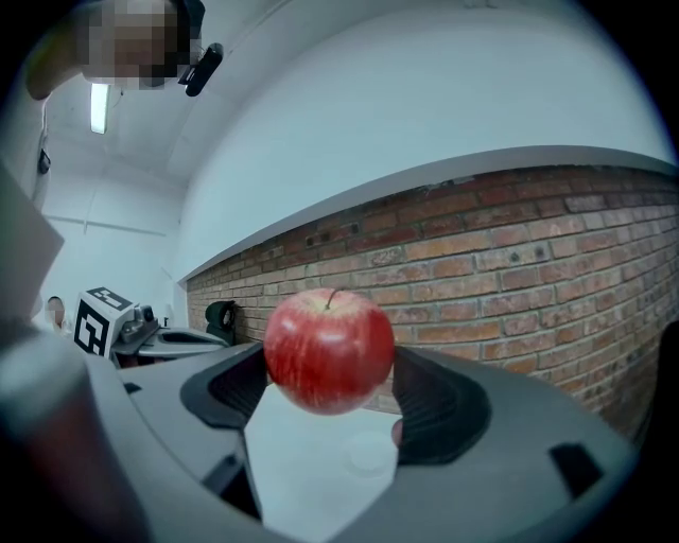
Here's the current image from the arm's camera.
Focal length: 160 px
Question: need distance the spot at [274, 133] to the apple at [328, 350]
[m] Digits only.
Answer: 0.951

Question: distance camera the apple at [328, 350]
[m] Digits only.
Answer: 0.060

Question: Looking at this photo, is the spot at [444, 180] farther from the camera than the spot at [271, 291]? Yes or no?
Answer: No.

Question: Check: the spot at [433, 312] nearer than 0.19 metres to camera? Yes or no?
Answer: No.

